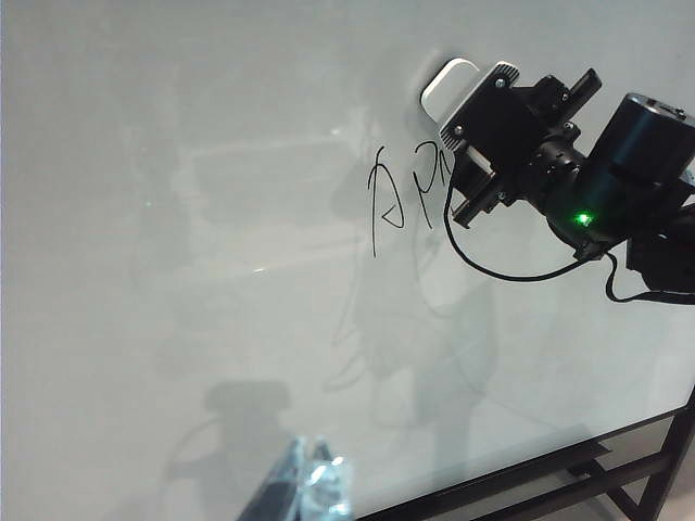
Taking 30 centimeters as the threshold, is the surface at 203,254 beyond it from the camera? yes
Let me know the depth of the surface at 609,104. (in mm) 567 millimeters
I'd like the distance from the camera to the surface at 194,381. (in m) 0.550 meters
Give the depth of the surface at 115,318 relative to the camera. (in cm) 49.0 centimeters
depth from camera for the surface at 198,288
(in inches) 19.8 inches
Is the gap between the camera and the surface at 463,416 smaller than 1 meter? yes
